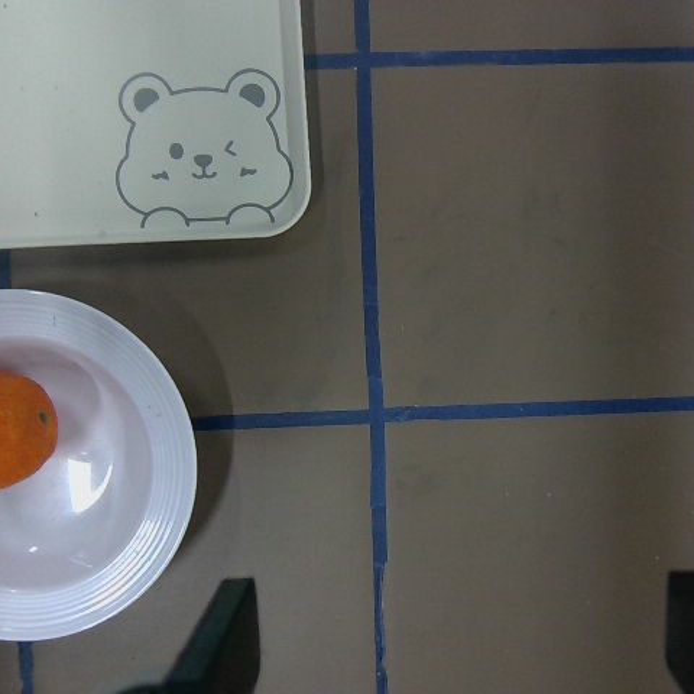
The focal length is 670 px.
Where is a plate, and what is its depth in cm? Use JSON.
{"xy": [46, 555], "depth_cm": 44.5}
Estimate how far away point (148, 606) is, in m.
0.462
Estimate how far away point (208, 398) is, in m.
0.456
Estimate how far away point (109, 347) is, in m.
0.422
